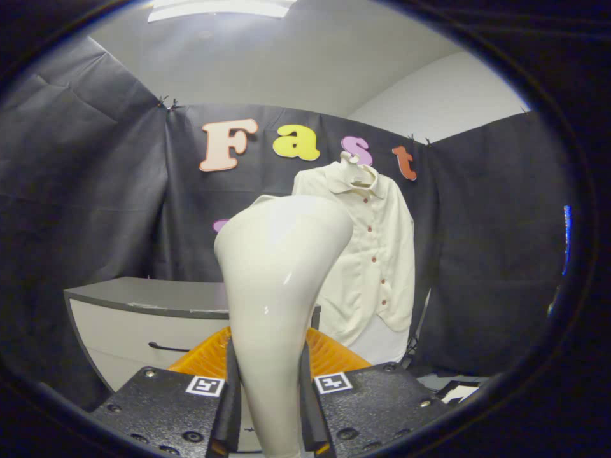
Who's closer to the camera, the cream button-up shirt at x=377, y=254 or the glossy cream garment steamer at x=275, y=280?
glossy cream garment steamer
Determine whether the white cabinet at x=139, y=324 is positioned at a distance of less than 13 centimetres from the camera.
no
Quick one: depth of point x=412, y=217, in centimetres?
115.0
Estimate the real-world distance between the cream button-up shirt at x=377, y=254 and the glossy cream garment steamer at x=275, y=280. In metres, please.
0.538
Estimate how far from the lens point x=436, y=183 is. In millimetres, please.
1245
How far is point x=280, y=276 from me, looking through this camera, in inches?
4.0
